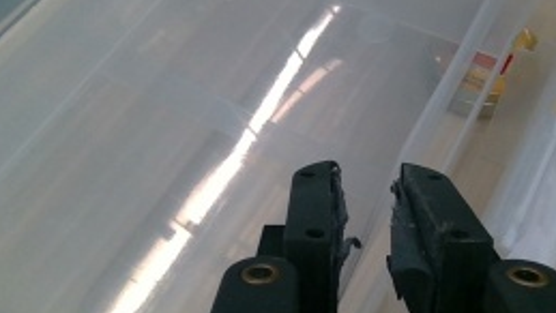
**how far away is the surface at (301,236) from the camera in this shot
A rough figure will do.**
about 0.08 m

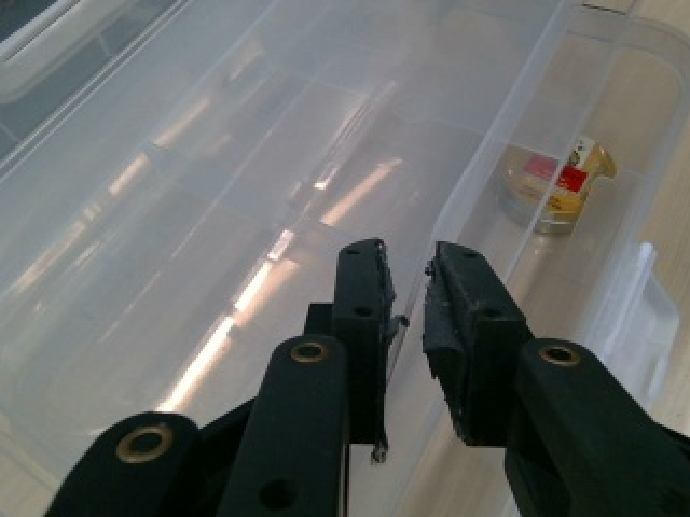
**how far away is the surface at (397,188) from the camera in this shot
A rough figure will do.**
about 0.32 m

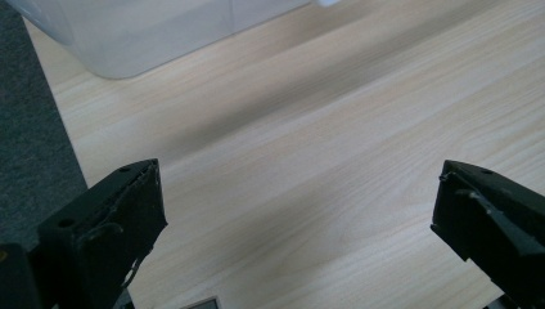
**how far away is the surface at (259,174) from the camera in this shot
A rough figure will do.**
about 0.16 m

